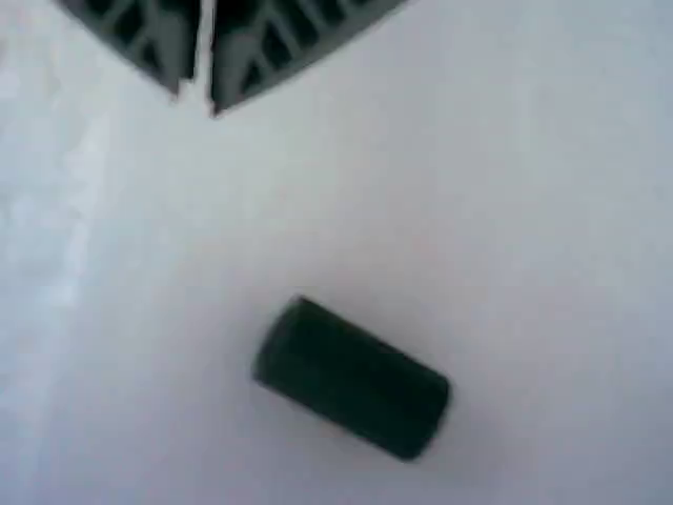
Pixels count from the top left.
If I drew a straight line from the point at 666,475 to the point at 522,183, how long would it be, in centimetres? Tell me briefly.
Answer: Roughly 14.6 centimeters in a straight line.
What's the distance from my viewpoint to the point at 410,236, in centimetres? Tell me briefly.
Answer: Maybe 21.9 centimeters.
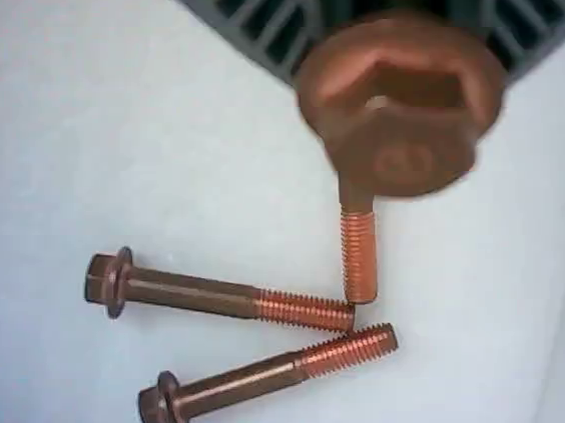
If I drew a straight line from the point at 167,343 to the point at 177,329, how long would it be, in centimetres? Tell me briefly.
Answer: Roughly 0.9 centimeters in a straight line.
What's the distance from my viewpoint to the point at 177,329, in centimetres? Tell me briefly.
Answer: Maybe 25.7 centimeters.
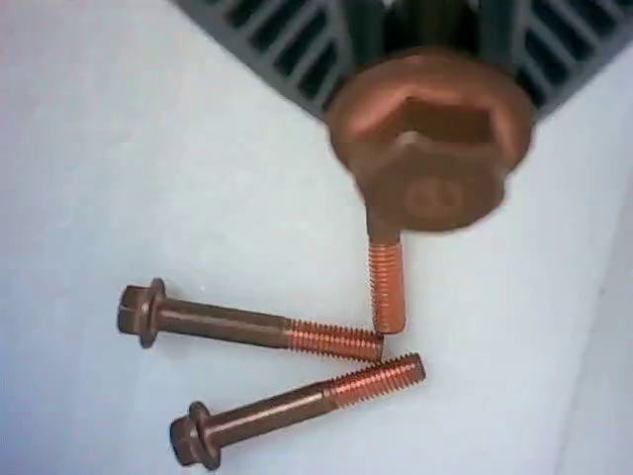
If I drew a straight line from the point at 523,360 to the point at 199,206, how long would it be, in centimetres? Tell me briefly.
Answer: Roughly 21.4 centimeters in a straight line.
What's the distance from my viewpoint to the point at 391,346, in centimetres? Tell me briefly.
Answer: Maybe 26.3 centimeters.
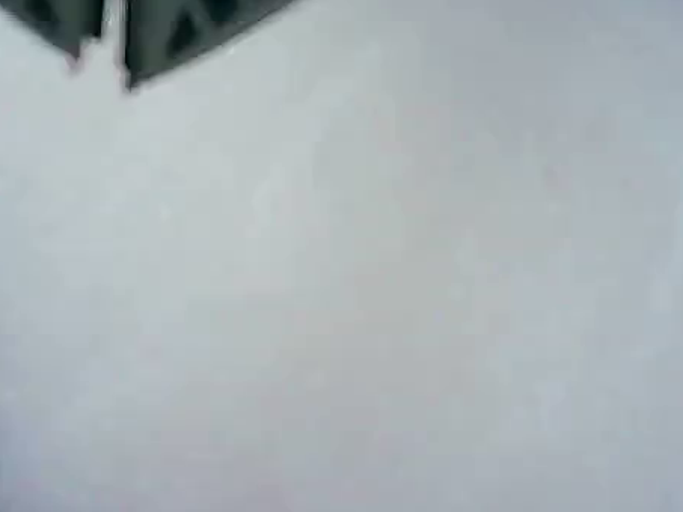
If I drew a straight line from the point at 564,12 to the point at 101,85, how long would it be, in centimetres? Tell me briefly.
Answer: Roughly 13.0 centimeters in a straight line.
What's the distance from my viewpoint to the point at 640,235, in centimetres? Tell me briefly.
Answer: Maybe 21.5 centimeters.
